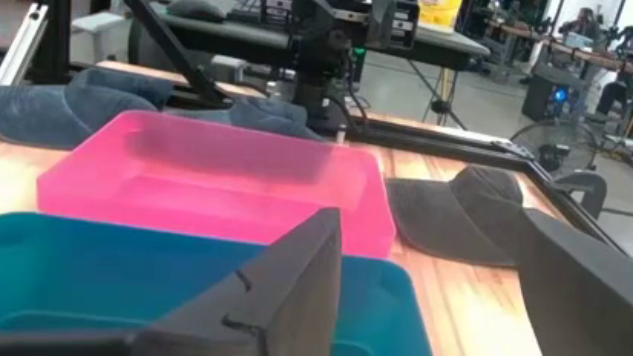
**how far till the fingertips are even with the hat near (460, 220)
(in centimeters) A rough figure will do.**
36

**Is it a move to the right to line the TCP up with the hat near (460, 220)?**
yes

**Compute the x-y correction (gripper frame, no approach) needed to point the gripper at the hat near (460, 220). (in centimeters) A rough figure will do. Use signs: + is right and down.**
(7, 20)

